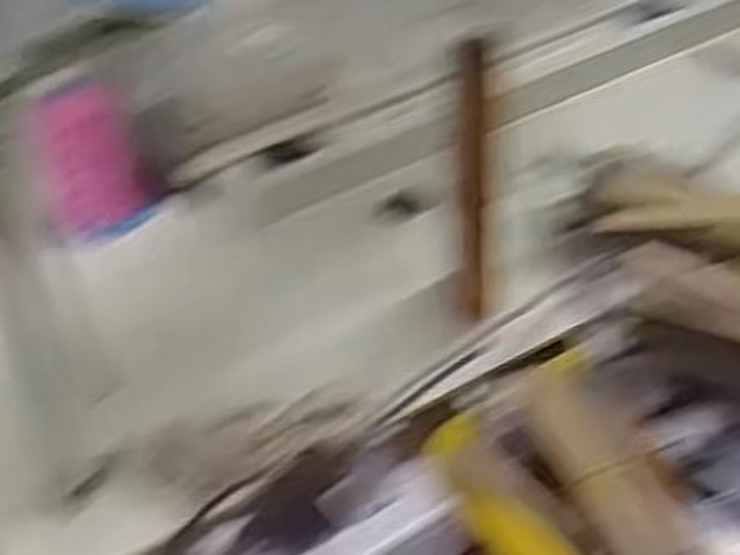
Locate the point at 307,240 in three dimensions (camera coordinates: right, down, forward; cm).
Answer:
(-4.2, -2.5, 74.9)

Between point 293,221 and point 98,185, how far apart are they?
5.29 inches

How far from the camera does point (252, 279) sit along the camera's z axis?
2.413 feet

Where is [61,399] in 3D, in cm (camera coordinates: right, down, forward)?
(-15.9, 6.3, 57.5)

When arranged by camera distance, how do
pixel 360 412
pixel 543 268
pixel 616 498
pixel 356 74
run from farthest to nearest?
pixel 356 74, pixel 543 268, pixel 360 412, pixel 616 498

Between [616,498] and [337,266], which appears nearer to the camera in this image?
[616,498]

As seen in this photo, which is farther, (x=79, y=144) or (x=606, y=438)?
(x=79, y=144)

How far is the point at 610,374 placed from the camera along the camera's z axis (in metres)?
0.576

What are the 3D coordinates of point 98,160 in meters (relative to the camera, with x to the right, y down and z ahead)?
(-0.182, -0.079, 0.752)

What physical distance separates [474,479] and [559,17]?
1.495ft

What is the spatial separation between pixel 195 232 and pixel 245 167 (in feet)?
0.198

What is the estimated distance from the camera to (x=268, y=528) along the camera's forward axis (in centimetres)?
53.5

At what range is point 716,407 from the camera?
59.5cm

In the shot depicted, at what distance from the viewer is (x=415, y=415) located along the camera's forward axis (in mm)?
588

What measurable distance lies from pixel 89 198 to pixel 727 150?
439 mm

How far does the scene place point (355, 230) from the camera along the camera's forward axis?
74.9 cm

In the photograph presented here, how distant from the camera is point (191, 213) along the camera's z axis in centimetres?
76.0

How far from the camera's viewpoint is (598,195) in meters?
0.670

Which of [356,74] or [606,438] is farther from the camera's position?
[356,74]

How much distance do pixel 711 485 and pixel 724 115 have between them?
309mm

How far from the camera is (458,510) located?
1.795ft

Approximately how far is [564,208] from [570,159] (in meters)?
0.041

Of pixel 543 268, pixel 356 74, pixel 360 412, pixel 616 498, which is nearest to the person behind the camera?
pixel 616 498
